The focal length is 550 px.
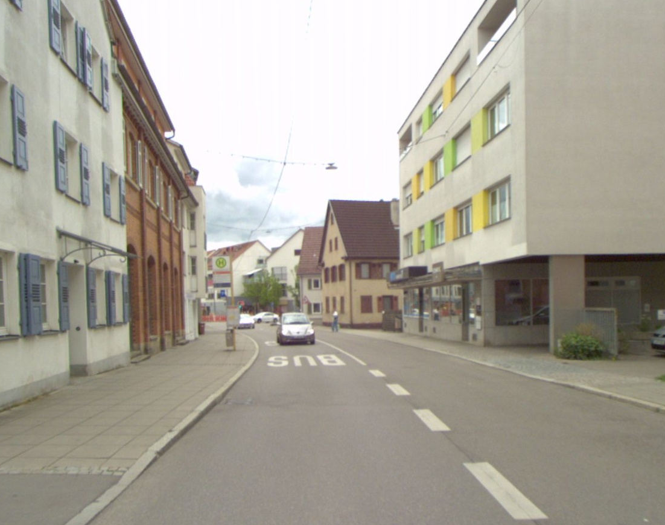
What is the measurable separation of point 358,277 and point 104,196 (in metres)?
32.5

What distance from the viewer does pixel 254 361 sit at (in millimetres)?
17740

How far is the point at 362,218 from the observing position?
4811cm

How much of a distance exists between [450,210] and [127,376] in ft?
55.3

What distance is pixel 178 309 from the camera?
2819 centimetres

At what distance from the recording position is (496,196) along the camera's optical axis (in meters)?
20.9

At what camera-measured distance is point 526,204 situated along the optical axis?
1726 centimetres

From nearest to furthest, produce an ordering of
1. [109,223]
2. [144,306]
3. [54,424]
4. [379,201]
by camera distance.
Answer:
1. [54,424]
2. [109,223]
3. [144,306]
4. [379,201]

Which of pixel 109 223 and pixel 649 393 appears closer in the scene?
pixel 649 393

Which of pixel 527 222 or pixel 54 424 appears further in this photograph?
pixel 527 222

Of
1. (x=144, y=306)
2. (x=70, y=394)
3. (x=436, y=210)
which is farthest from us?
(x=436, y=210)

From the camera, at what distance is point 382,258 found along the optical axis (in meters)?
45.7

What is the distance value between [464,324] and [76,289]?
646 inches

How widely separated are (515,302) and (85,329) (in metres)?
15.5

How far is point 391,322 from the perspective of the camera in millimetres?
38336

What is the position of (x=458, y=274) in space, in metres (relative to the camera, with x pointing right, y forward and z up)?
(5.21, 22.91, -0.55)

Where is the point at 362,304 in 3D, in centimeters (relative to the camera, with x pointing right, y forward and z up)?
(244, 4483, -356)

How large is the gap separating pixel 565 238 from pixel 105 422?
1431 centimetres

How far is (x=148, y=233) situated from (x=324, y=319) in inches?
1526

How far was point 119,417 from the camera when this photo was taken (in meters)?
8.11

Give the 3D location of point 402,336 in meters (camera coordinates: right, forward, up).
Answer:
(3.85, 30.09, -4.13)

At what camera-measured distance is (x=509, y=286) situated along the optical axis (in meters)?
21.3
